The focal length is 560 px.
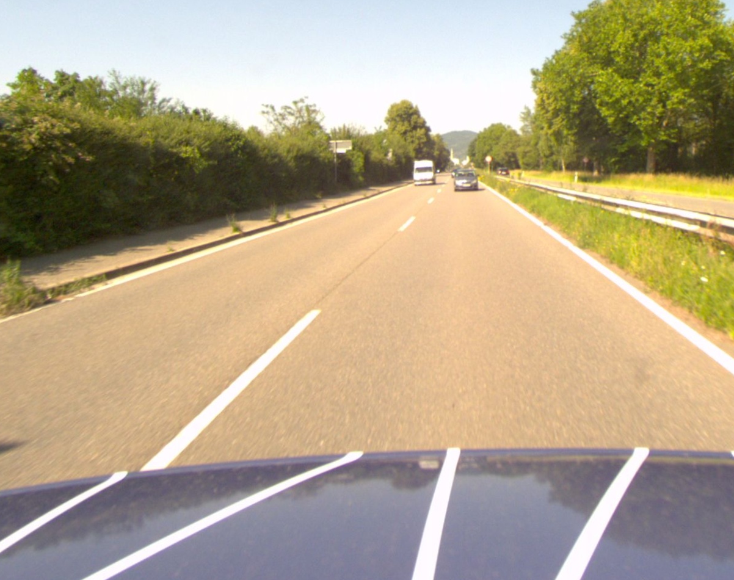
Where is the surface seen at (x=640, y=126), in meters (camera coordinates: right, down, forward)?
(23.66, -13.62, 43.29)

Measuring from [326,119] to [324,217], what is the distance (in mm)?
19181

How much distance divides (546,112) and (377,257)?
167ft

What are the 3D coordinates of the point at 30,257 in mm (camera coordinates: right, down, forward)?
(-6068, -734, 11502)

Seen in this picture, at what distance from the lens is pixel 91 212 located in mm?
13230

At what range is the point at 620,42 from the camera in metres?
38.7

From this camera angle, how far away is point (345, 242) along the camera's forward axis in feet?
44.4

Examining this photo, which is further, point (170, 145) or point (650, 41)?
point (650, 41)

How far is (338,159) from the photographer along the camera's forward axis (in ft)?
124

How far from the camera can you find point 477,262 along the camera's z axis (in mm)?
9646

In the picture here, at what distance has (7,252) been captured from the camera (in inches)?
436

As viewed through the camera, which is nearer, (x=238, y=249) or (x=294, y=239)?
(x=238, y=249)

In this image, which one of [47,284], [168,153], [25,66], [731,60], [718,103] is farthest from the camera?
[25,66]

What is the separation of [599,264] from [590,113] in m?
46.0

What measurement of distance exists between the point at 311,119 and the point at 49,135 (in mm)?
27502

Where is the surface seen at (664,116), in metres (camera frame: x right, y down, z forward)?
(26.06, -14.69, 43.50)

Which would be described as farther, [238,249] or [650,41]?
[650,41]

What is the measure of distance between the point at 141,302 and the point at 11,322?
1.42 m

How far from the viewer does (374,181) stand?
51.3 meters

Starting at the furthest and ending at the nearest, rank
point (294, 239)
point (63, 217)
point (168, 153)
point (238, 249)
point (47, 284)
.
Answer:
point (168, 153) > point (294, 239) > point (238, 249) > point (63, 217) > point (47, 284)

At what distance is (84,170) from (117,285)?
4.30 m

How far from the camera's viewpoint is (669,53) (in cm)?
3626

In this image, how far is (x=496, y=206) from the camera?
21.1m
